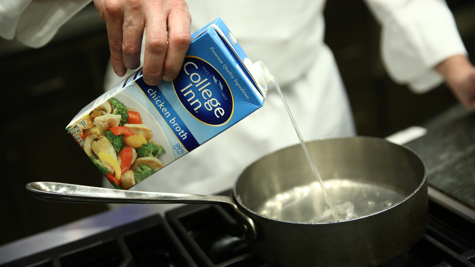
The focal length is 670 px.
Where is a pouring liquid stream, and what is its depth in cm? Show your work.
Position in the image: (307, 155)
Edges: (273, 78), (337, 220)
Size in pixels = √((337 - 273)² + (220 - 78)²) = 156 px
Actual size ≈ 17.8 cm
Distance = focal length × actual size / size in pixels = 670 × 17.8 / 156 = 76.4 cm
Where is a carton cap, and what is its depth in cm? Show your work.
Position in the image: (259, 74)
Edges: (248, 58), (267, 93)
Size in pixels = √((267 - 248)² + (93 - 58)²) = 40 px
Actual size ≈ 4.1 cm
Distance = focal length × actual size / size in pixels = 670 × 4.1 / 40 = 68.7 cm
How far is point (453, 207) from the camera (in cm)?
73.2
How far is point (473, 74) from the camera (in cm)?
98.7
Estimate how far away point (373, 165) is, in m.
0.81
